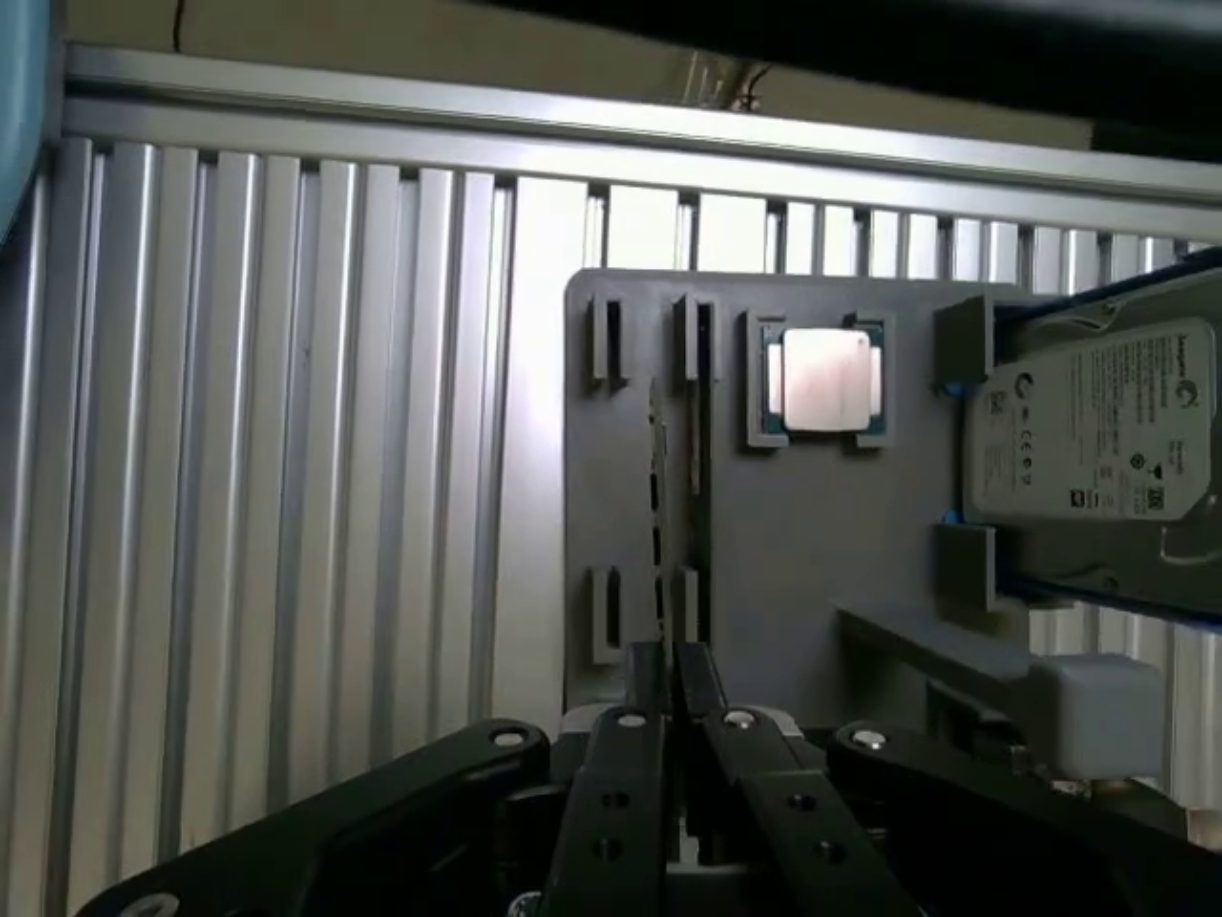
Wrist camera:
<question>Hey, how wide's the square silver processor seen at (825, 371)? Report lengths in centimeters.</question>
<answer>My estimate is 4.9 cm.</answer>
